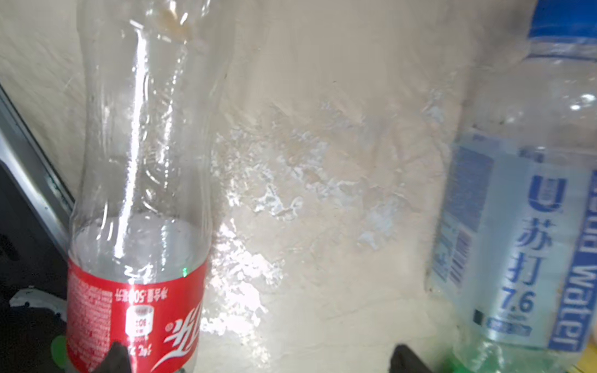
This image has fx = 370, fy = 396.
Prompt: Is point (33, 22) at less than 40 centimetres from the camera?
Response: yes

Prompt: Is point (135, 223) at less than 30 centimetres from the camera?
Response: yes

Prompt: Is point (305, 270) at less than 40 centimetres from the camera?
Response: yes

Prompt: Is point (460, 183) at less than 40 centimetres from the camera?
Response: yes

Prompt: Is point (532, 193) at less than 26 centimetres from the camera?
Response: yes

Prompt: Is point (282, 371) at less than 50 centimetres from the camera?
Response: yes

